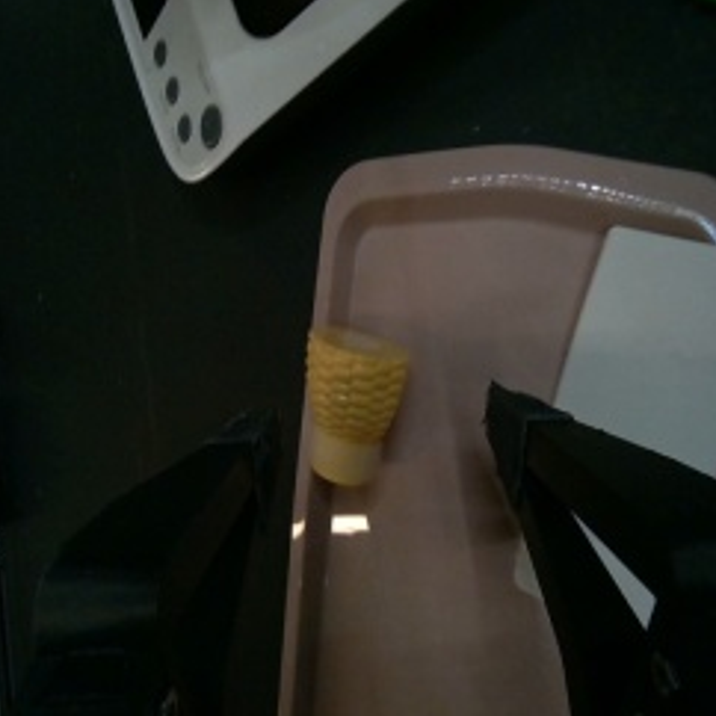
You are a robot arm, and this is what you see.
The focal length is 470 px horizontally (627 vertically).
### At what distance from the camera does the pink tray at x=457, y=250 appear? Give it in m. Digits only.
0.154

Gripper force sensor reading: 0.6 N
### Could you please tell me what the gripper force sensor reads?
The gripper force sensor reads 0.6 N.

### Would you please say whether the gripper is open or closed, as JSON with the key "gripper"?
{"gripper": "open"}

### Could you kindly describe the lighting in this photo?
The lighting is dim, leaving much of the scene dark.

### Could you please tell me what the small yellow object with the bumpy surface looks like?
It looks like a piece of a toy corn cob.

